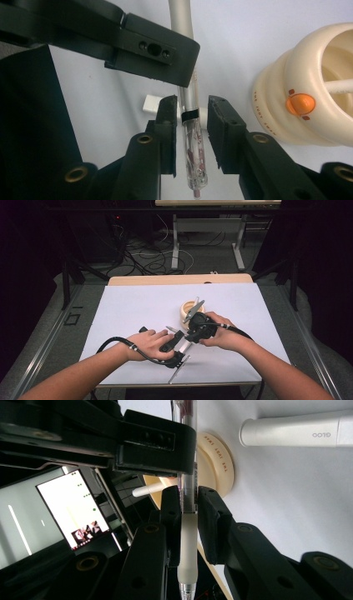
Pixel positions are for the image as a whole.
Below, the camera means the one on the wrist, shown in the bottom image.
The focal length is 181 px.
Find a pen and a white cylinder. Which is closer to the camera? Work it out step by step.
Pen: pixel (186, 538), depth ≈ 9.0 cm
White cylinder: pixel (291, 428), depth ≈ 13.9 cm
Comparison: 9.0 < 13.9
Answer: pen
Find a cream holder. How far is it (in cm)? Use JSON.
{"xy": [216, 466], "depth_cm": 22.2}
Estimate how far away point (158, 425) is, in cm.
8.5
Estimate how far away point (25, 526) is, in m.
1.877
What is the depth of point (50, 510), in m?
1.292
